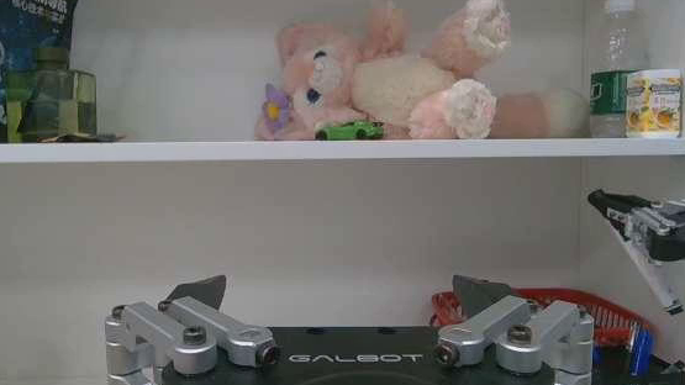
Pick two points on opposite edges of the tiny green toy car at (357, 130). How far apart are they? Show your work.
Actual span ≈ 7.9 cm
Edges: (316, 132), (383, 129)
Span in pixels = √((383 - 316)² + (132 - 129)²) = 67 px
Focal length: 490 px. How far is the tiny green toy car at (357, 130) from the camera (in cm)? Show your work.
Distance from the camera = focal length × actual span / span in pixels = 490 × 7.9 / 67 = 57.8 cm
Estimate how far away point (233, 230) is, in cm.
72.4
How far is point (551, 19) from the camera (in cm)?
73.5
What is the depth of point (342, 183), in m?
0.73
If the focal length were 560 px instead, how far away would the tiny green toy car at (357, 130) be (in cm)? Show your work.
Distance from the camera = focal length × actual span / span in pixels = 560 × 7.9 / 67 = 66.0 cm
